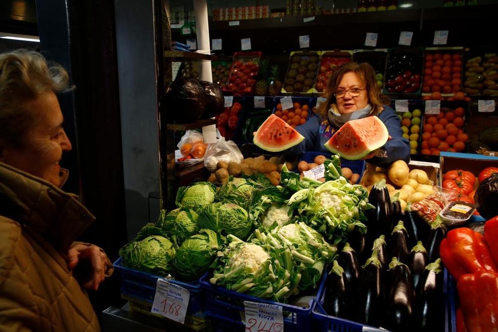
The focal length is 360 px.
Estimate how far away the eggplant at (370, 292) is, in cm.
134.9
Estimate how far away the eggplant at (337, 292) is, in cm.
140.2
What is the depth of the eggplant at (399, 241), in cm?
163.4
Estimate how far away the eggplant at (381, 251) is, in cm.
157.2
